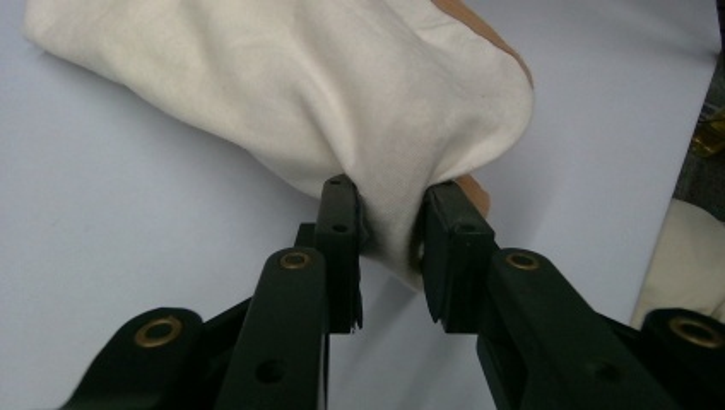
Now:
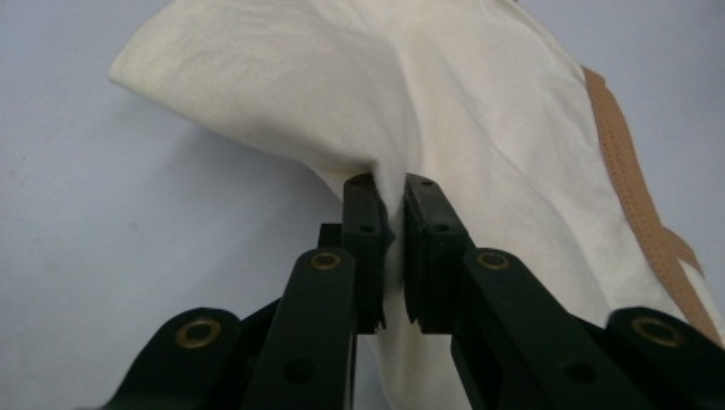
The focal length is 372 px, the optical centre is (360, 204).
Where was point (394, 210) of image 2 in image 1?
moved
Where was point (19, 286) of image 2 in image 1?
out of view
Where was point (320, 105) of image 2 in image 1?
out of view
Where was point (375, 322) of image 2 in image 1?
on the gripper
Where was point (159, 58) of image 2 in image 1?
out of view
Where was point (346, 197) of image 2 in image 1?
on the gripper
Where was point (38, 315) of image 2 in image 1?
out of view
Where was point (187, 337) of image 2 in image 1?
on the gripper
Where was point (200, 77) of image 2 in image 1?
out of view
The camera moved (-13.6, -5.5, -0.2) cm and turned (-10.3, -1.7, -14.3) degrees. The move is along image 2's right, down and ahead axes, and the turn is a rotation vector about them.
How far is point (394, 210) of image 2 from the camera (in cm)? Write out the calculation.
Same point in image 1: it moved, so can't triangulate
Depth: about 10.4 cm
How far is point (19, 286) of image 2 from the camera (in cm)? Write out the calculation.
Same point in image 1: out of view, so can't triangulate
Depth: about 12.9 cm
